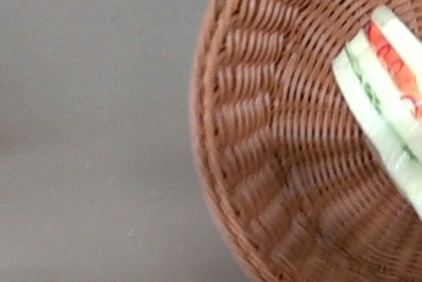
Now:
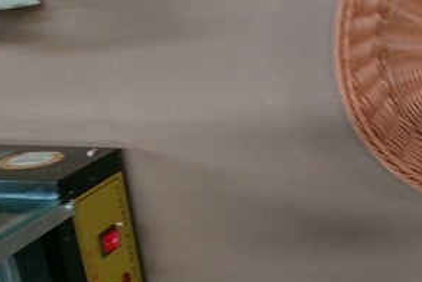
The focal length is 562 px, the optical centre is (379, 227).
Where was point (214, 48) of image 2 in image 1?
[36, 164]
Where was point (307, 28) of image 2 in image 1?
[166, 122]
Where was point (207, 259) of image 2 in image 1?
out of view
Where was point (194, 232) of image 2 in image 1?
out of view
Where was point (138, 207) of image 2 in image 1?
out of view
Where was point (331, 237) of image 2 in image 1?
out of view
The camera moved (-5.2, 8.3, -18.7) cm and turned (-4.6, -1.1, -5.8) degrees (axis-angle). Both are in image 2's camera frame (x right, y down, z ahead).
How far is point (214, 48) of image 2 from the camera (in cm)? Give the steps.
Same point in image 1: (36, 164)
Lens distortion: small
Corrected for the turn = (36, 164) rotated by (4.6, 1.1, 5.8) degrees = (56, 85)
Shift in x = 56 - 214 = -158 px
Pixels from centre = 56 - 379 = -323 px
Depth = (focal length * move right - pixels from centre * move ahead) / shift = (562 * (-5.2) - (-323) * (-18.7)) / (-158) = (-2922.4 - 6040.1) / (-158) = -8962.5 / (-158) = 56.7 cm
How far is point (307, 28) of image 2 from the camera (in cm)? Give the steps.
Same point in image 1: (166, 122)
Lens distortion: small
Corrected for the turn = (166, 122) rotated by (4.6, 1.1, 5.8) degrees = (188, 55)
Shift in x = 188 - 307 = -119 px
Pixels from centre = 188 - 379 = -191 px
Depth = (focal length * move right - pixels from centre * move ahead) / shift = (562 * (-5.2) - (-191) * (-18.7)) / (-119) = (-2922.4 - 3571.7) / (-119) = -6494.1 / (-119) = 54.6 cm
